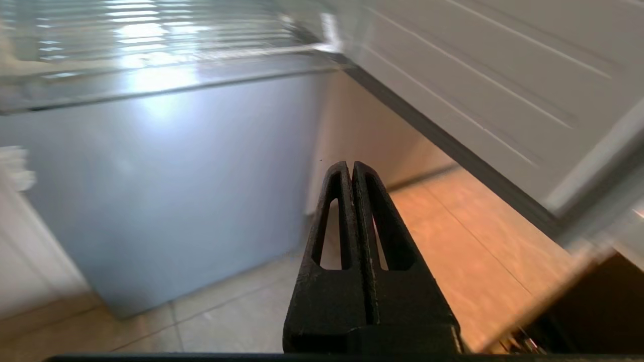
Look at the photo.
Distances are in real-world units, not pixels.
Find the distance between point 451,256 and point 96,99. No need to be exact. Answer in a sentence. -> The distance separating point 451,256 and point 96,99 is roughly 4 ft.
If you measured from the camera, how much farther would point 465,282 be than point 121,339? No need to be exact. Answer in a sentence. -> From the camera, point 465,282 is more distant than point 121,339 by 1 ft.
Distance, point 285,97 to point 417,159? No need to be exact. Answer in a sentence. -> A straight line from point 285,97 to point 417,159 would be 3 ft long.
point 285,97 further from lens than point 96,99 -> yes
